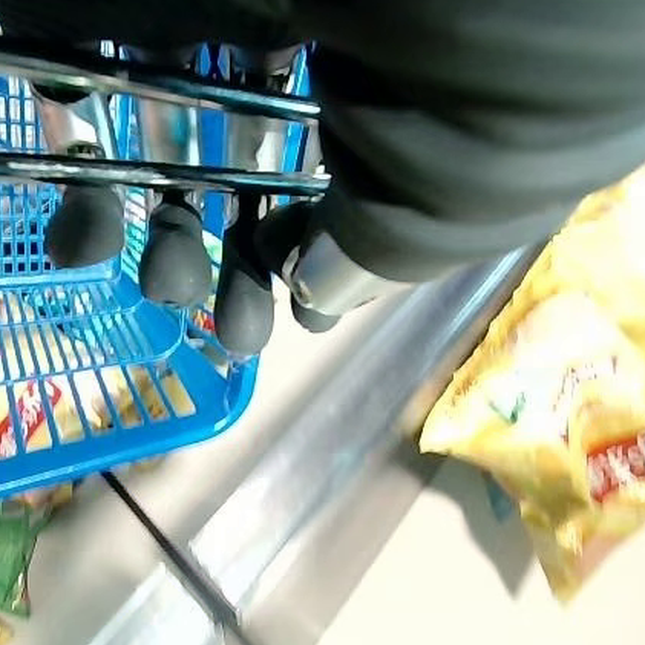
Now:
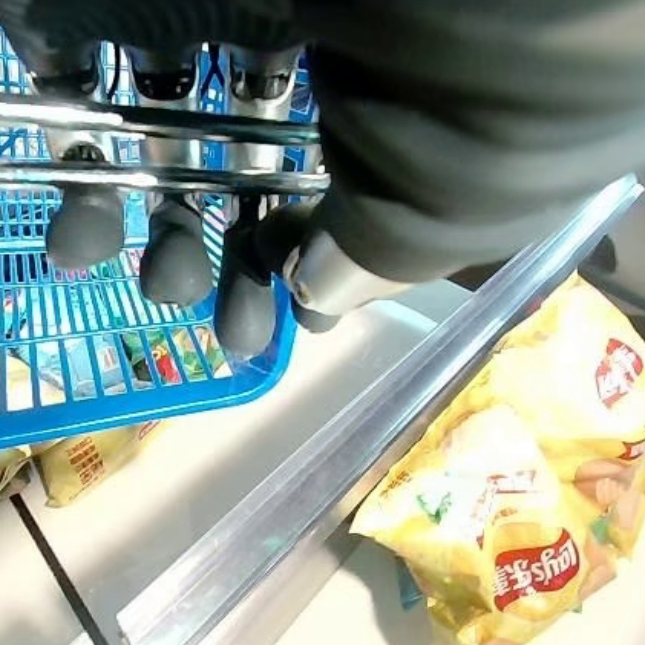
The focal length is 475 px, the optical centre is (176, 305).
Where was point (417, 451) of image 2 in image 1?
[481, 352]
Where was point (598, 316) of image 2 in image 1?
out of view
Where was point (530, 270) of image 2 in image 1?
hidden
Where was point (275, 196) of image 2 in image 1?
on the gripper
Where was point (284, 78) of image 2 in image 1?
on the gripper
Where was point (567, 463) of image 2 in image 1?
out of view
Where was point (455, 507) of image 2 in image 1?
[533, 406]
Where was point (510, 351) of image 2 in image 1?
[572, 230]
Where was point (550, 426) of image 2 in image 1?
[632, 305]
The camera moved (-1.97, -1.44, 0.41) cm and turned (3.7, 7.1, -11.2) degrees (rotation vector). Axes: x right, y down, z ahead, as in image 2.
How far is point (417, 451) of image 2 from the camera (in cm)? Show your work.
Same point in image 1: (481, 352)
Lens distortion: small
Corrected for the turn = (481, 352) rotated by (-3.7, -7.1, 11.2) degrees = (390, 429)
Shift in x = 390 − 417 = -27 px
Pixels from centre = 390 − 176 = 214 px
Depth = (focal length × move right − pixels from centre × move ahead) / shift = (475 × (-1.97) − 214 × 0.41) / (-27) = (-935.75 − 87.74) / (-27) = -1023.49 / (-27) = 37.9 cm
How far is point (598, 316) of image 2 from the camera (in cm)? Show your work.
Same point in image 1: out of view, so can't triangulate
Depth ≈ 45.8 cm
